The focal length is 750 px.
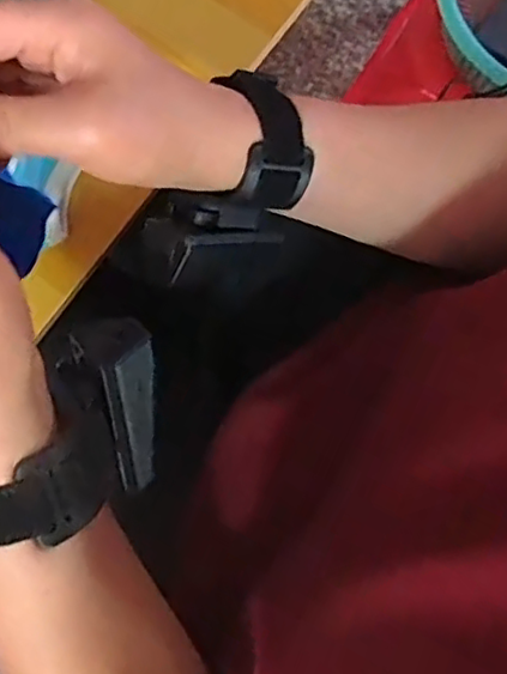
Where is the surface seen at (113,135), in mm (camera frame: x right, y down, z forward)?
(-53, -76, 274)

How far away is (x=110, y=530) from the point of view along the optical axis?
1.047ft

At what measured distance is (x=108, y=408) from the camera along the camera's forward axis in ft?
1.006

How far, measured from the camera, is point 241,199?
331mm

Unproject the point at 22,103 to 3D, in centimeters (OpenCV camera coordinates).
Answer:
(-8.7, -8.7, 26.5)

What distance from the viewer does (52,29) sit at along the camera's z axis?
262 mm

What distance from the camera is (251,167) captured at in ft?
1.049

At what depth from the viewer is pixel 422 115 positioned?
14.50 inches

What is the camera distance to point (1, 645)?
285 mm

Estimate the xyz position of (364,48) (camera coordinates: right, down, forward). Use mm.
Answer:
(147, -381, 963)

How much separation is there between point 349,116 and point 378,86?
40.3 cm

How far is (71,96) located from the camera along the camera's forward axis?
26.7cm

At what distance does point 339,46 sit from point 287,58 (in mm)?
71

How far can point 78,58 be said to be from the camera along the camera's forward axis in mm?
267
